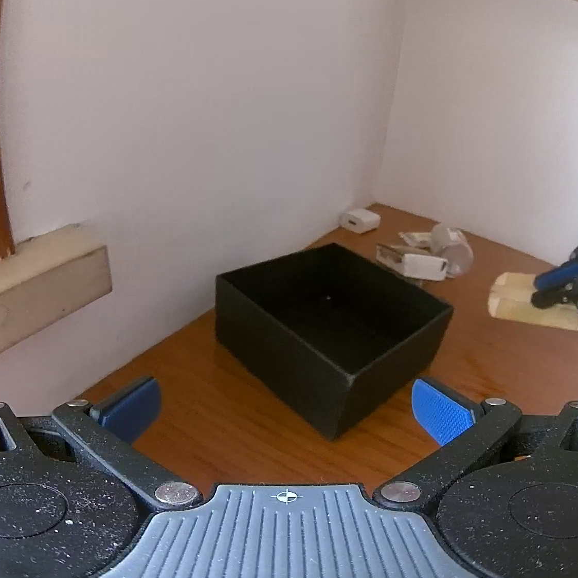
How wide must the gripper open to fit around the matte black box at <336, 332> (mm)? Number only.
148

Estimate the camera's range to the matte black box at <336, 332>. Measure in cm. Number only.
34.4

